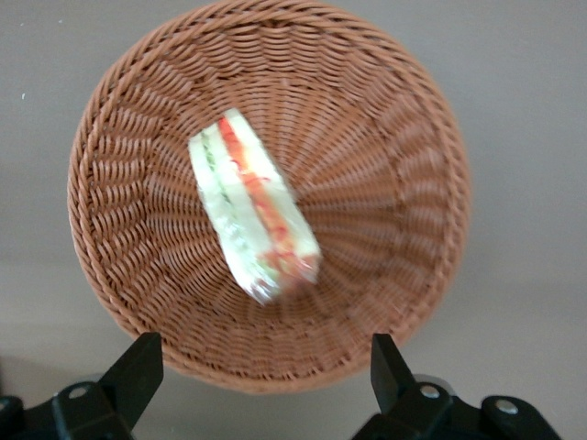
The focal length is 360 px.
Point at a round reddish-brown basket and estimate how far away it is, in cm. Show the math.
Pixel: (355, 123)
Endpoints: (68, 196), (469, 196)
Apparent span = 469 − 68 = 401 px
Physical span ≈ 29.0 cm
Depth = focal length × physical span ÷ apparent span = 360 × 29.0 ÷ 401 = 26.0 cm
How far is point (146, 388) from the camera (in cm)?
13.3
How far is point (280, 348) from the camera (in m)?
0.308
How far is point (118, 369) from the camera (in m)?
0.118
